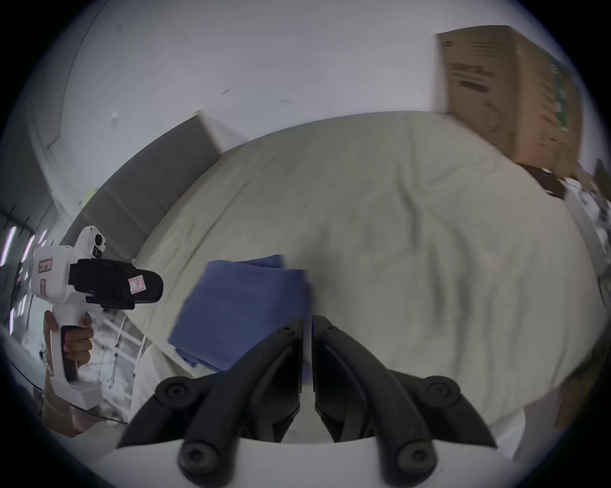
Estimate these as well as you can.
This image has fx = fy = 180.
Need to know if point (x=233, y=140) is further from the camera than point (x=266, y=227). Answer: yep
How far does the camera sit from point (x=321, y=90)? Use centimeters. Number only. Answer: 74.4
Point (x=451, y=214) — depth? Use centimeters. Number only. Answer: 24.9
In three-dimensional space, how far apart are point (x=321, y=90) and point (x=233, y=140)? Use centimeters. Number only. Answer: 68.1
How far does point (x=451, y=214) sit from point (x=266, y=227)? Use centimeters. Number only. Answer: 36.3
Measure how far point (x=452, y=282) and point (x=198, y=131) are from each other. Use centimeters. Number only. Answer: 136.5
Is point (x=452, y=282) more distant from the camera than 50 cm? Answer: nope
